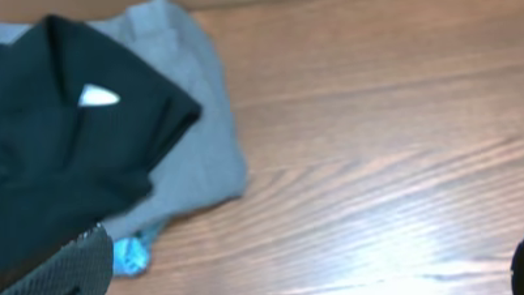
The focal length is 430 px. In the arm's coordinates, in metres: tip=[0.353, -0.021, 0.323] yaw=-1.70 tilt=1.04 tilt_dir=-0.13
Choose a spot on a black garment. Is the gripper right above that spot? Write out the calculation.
Black garment: at (30, 163)
Going straight down, the gripper lands: below the image
Error right in the image ≈ -0.234 m
Error up in the image ≈ 0.121 m
Image right, in the arm's axes = (cos(yaw), sin(yaw)) = (cos(-1.70), sin(-1.70)) = (-0.129, -0.992)
Image up, in the arm's axes = (-sin(yaw), cos(yaw)) = (0.992, -0.129)
Move = error right × image right + error up × image up = -0.234 × (-0.129, -0.992) + 0.121 × (0.992, -0.129) = (0.150, 0.217) m
New position = tip + move = (0.353, -0.021) + (0.150, 0.217) = (0.503, 0.196) m
Length of the move = √(0.150² + 0.217²) = 0.264 m
Lined up (within 0.02 m)? 0.264 ≥ 0.02, so no
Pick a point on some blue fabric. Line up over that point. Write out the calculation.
Blue fabric: at (132, 248)
Going straight down, the gripper lands: below the image
Error right in the image ≈ -0.158 m
Error up in the image ≈ 0.070 m
Image right, in the arm's axes = (cos(yaw), sin(yaw)) = (cos(-1.70), sin(-1.70)) = (-0.129, -0.992)
Image up, in the arm's axes = (-sin(yaw), cos(yaw)) = (0.992, -0.129)
Move = error right × image right + error up × image up = -0.158 × (-0.129, -0.992) + 0.070 × (0.992, -0.129) = (0.090, 0.148) m
New position = tip + move = (0.353, -0.021) + (0.090, 0.148) = (0.443, 0.127) m
Length of the move = √(0.090² + 0.148²) = 0.173 m
Lined up to begin with (within 0.02 m)? 0.173 ≥ 0.02, so no
